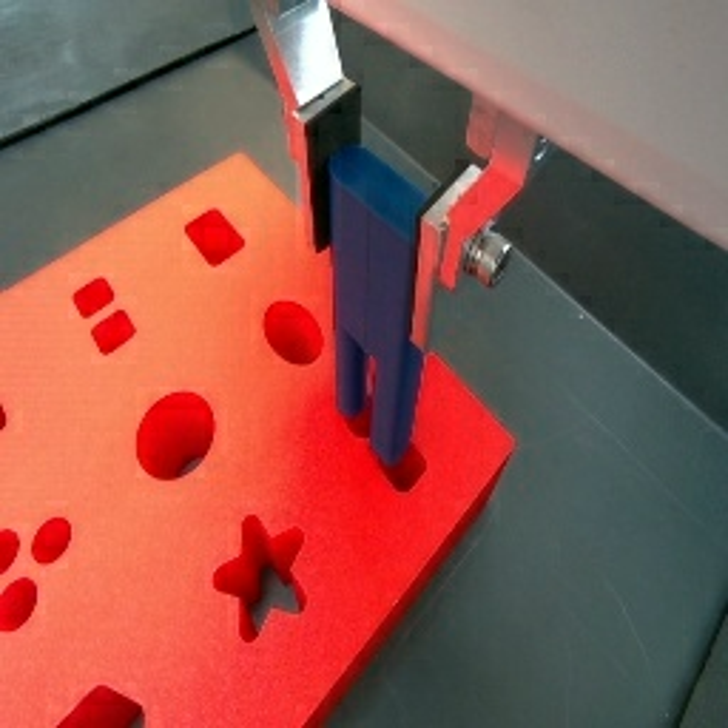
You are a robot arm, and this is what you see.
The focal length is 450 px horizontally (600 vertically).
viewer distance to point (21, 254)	31.9 cm
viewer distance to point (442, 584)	22.4 cm
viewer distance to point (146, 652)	16.2 cm
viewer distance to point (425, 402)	21.5 cm
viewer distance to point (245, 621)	17.4 cm
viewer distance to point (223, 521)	18.4 cm
